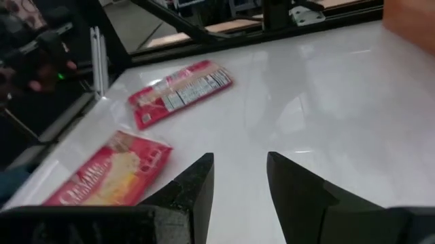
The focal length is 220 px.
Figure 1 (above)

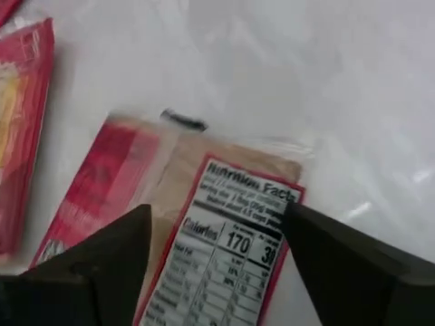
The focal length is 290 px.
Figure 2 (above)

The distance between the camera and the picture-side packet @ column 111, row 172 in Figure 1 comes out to 0.24 meters.
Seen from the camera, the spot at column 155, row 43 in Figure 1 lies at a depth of 0.59 meters.
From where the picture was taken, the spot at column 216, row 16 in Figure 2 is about 0.15 meters away.
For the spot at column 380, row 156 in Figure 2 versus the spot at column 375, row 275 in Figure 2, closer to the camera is the spot at column 375, row 275 in Figure 2.
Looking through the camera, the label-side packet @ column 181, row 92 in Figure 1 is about 0.34 meters away.
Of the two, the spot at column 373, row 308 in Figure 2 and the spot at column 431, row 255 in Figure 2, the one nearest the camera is the spot at column 373, row 308 in Figure 2.
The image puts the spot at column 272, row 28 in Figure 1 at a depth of 0.42 meters.
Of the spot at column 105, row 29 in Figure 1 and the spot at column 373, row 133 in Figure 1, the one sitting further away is the spot at column 105, row 29 in Figure 1.
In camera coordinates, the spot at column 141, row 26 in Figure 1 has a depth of 3.83 meters.
